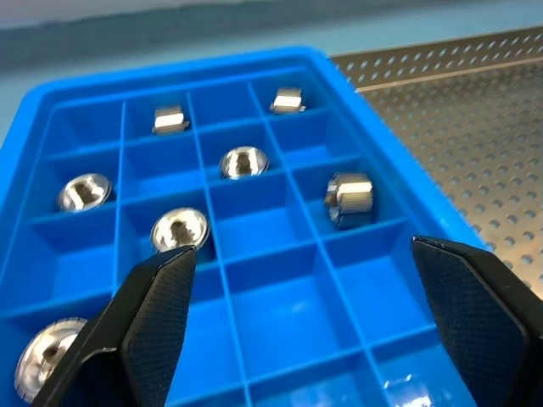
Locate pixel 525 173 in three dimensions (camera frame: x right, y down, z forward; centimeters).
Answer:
(22.5, -3.1, 29.4)

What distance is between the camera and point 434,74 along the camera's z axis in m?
0.387

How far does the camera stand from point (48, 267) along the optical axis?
7.79 inches

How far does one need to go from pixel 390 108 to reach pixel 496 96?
133 millimetres

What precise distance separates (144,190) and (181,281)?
0.174 metres

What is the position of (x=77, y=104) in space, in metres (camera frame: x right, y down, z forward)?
(-0.148, -0.079, 0.252)

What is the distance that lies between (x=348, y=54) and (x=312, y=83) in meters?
0.092

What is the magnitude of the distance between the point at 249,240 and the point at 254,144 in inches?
3.17

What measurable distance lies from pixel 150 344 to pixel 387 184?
0.167 m

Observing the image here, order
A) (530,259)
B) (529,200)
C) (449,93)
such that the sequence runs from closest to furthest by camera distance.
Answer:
(530,259) < (529,200) < (449,93)

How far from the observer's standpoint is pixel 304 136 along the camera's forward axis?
0.880 ft

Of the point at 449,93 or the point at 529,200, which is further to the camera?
the point at 449,93

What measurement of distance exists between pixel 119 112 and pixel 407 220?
8.96 inches

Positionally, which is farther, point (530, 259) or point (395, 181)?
point (530, 259)

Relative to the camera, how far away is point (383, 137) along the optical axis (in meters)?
0.208

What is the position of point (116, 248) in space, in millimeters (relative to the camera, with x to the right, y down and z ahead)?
(-84, 22, 181)

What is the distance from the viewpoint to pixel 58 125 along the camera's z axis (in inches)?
9.52

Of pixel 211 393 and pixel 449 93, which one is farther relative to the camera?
pixel 449 93

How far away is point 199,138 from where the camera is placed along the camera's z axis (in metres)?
0.247

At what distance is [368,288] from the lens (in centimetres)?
20.1

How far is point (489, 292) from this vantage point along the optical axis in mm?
68

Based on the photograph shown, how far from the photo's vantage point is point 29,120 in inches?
8.52

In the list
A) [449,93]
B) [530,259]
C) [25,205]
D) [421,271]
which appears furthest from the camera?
[449,93]
